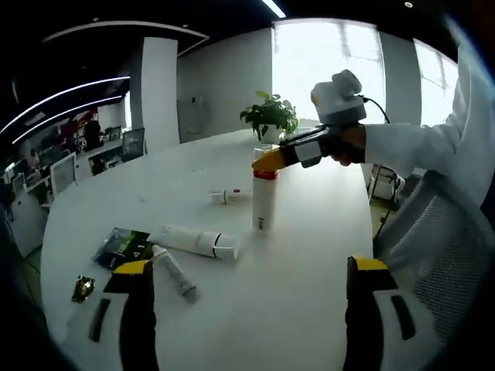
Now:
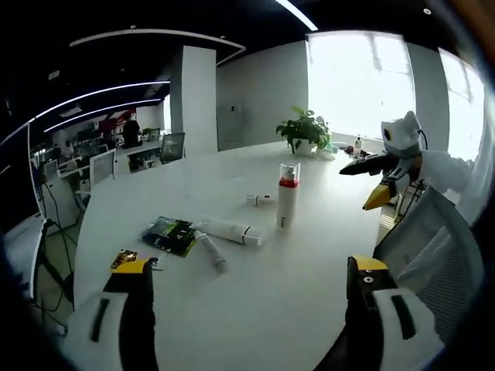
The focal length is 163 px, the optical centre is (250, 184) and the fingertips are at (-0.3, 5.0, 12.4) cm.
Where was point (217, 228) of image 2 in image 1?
[180, 239]
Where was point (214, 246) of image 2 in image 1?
[177, 268]
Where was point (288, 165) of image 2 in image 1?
[264, 149]
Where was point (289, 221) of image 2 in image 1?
[269, 221]
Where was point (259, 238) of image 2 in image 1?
[235, 248]
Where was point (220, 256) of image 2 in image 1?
[188, 281]
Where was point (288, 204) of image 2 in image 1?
[267, 201]
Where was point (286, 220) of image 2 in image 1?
[265, 221]
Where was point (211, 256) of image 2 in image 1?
[176, 281]
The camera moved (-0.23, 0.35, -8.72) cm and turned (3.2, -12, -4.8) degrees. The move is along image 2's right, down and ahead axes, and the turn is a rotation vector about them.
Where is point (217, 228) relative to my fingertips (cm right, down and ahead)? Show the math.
Same point in image 1: (180, 239)
Lens distortion: too large to triangulate
Depth ≈ 36.6 cm
Right of the camera ≈ -7.7 cm
Down from the camera ≈ 10.2 cm
From the fingertips = (right, down, depth) − fingertips = (-7.7, 10.2, 36.6) − (-0.3, 5.0, 12.4) = (-7.4, 5.2, 24.2) cm
Between the fingers? no
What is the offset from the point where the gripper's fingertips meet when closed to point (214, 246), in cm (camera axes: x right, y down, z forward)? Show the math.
Same point in image 1: (177, 268)
Lens distortion: too large to triangulate
Depth ≈ 29.6 cm
Right of the camera ≈ -7.1 cm
Down from the camera ≈ 12.1 cm
From the fingertips = (right, down, depth) − fingertips = (-7.1, 12.1, 29.6) − (-0.3, 5.0, 12.4) = (-6.8, 7.1, 17.2) cm
Between the fingers? no
